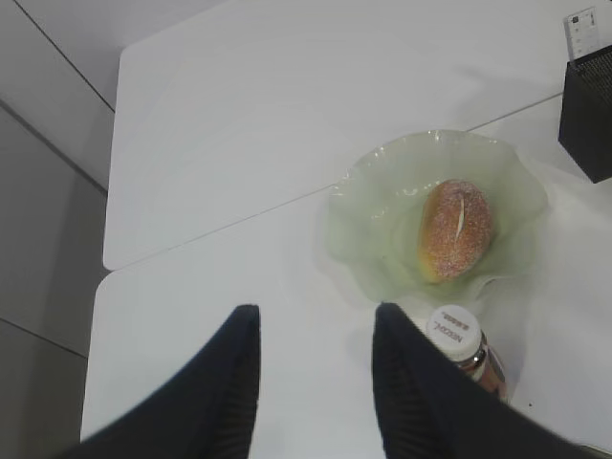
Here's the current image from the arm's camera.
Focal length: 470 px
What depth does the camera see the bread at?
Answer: It's roughly 17.5 inches from the lens.
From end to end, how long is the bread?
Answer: That's around 4.0 inches.
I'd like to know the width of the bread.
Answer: Just about 2.6 inches.
